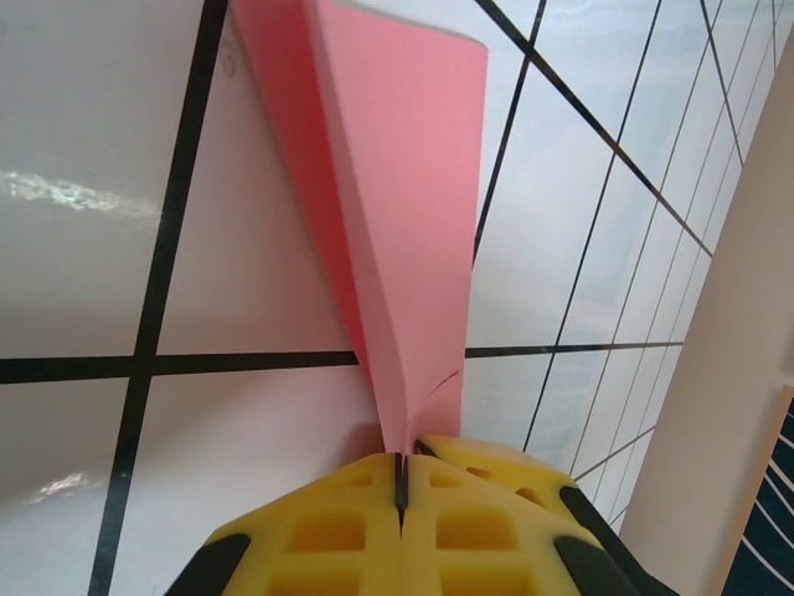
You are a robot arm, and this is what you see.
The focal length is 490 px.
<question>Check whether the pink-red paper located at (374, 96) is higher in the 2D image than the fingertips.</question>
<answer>Yes.</answer>
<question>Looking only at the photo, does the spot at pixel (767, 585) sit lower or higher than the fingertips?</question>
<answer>Lower.</answer>
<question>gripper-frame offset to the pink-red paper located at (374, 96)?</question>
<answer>0.6 cm to the left / 6.5 cm up / 4.7 cm forward.</answer>
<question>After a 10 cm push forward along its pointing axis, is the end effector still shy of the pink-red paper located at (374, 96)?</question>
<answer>No.</answer>
